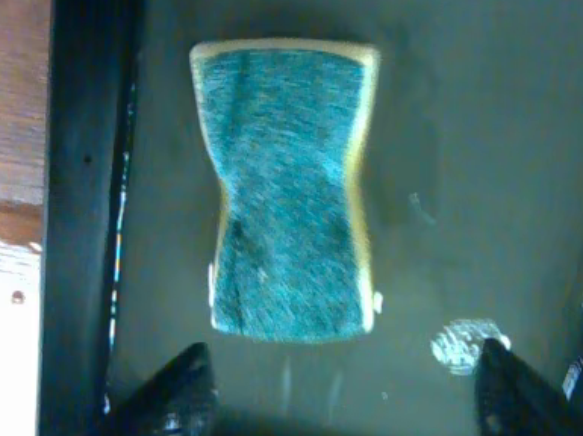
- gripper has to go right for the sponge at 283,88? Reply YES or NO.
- NO
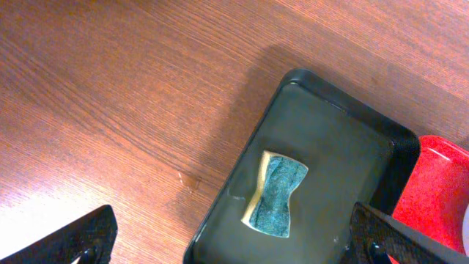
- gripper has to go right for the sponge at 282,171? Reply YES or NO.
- YES
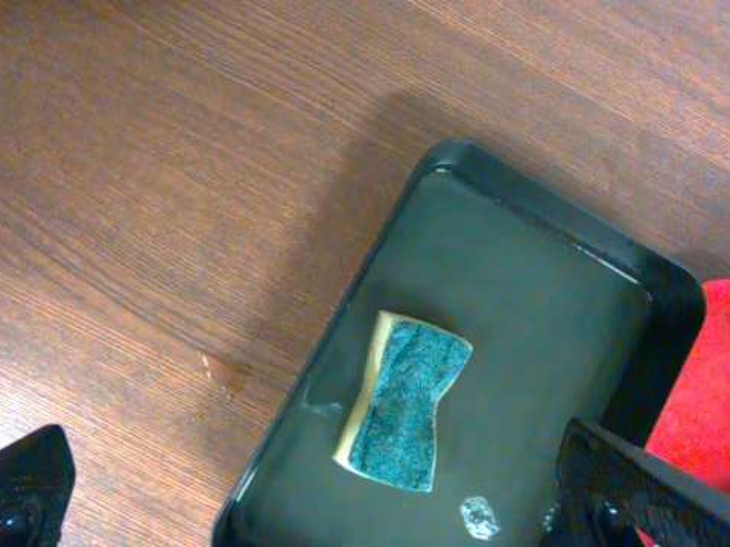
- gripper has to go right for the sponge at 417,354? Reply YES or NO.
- YES
